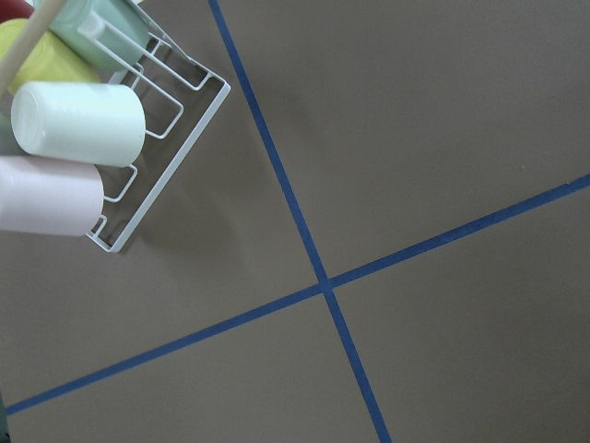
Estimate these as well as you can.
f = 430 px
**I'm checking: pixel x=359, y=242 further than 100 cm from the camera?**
No.

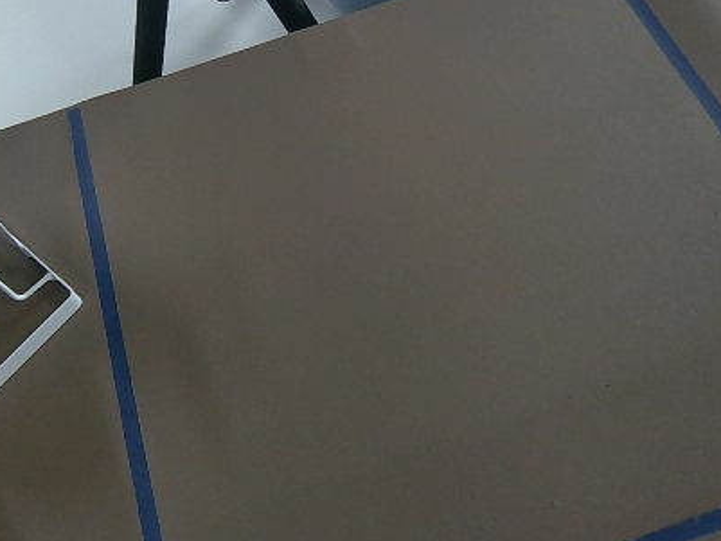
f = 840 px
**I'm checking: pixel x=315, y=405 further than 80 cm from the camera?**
No.

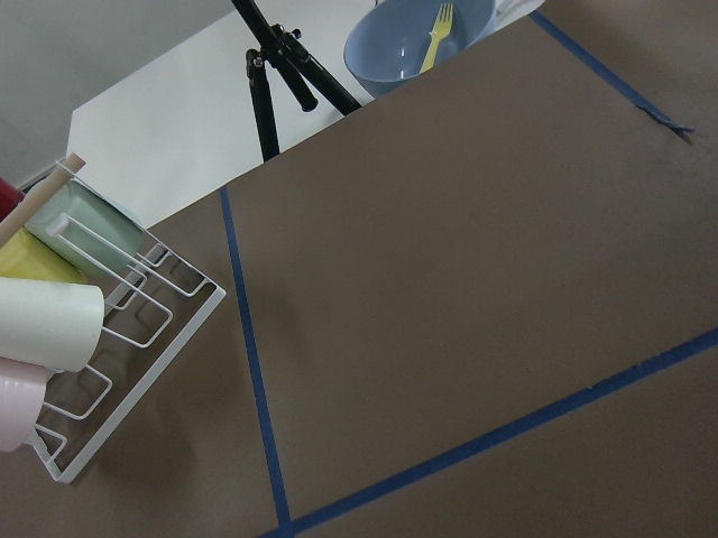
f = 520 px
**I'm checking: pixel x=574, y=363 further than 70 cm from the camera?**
No.

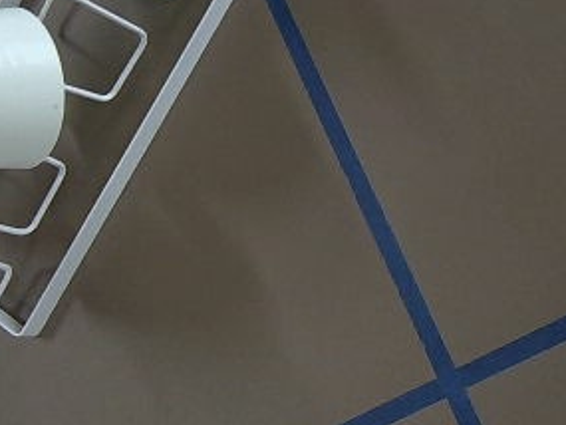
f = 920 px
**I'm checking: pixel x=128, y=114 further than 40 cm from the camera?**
Yes.

